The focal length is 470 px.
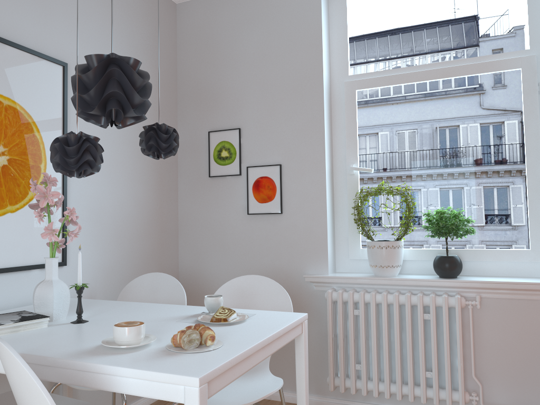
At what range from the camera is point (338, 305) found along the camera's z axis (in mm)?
2727

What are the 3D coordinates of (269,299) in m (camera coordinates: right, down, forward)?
(0.07, 0.50, 2.30)

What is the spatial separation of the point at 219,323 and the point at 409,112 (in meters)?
1.91

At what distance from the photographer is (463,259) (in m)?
2.73

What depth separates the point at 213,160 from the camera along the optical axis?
3255 mm

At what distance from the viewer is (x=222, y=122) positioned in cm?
325

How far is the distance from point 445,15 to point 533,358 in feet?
6.64

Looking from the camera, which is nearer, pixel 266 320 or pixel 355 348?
pixel 266 320

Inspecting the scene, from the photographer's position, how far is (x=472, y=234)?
2620 mm

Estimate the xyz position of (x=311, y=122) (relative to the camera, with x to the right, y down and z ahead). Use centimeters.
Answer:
(35, -48, 298)

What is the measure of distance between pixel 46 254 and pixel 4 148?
1.78ft

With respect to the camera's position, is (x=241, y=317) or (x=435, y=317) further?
(x=435, y=317)

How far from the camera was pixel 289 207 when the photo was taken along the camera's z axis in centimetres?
302

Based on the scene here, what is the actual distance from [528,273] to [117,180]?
242 centimetres

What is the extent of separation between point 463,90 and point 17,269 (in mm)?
2595

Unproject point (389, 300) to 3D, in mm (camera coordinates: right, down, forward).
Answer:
(756, 586, 2646)

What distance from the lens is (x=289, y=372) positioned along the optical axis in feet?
9.75

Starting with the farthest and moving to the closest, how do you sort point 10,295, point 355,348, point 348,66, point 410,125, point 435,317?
point 348,66 → point 410,125 → point 355,348 → point 435,317 → point 10,295

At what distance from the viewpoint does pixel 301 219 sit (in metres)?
2.98

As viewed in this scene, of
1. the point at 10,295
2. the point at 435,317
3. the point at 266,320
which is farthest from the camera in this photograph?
the point at 435,317

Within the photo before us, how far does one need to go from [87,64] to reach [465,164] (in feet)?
7.07

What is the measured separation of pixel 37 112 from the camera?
2268 millimetres

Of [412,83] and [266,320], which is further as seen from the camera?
[412,83]
